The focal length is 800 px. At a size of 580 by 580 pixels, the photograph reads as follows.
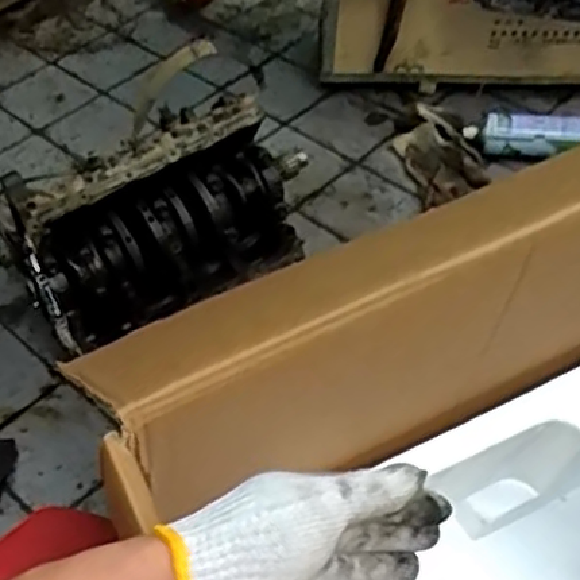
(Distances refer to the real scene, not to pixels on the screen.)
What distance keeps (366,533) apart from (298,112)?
106.9cm

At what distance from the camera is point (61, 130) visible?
1.39m

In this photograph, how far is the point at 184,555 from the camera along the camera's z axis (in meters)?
0.37

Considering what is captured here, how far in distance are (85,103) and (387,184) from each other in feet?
1.88

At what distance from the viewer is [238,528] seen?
14.92 inches

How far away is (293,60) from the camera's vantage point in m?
1.59

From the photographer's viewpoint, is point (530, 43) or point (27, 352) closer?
point (27, 352)

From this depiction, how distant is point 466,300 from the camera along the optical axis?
604 millimetres

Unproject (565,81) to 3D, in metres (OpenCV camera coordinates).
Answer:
(0.458, -0.349, 1.481)

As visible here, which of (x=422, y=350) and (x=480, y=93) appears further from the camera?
(x=480, y=93)

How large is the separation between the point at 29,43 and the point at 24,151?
34.0 centimetres

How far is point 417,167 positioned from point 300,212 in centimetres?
21.8

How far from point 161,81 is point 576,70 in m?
0.83

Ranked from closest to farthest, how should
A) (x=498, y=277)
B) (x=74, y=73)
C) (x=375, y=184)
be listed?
(x=498, y=277) → (x=375, y=184) → (x=74, y=73)

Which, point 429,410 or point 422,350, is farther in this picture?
point 429,410

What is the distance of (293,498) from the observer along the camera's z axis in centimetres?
39.2

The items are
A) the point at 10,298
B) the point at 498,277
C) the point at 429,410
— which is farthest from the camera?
the point at 10,298

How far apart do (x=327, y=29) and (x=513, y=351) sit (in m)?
0.88

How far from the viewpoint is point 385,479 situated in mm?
425

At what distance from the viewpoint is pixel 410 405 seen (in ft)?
2.29

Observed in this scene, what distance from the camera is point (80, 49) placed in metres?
1.60

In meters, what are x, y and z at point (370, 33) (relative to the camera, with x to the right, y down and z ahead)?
(0.127, -0.425, 1.407)

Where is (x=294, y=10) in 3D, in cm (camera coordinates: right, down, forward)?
(0.3, -56.0, 167.9)
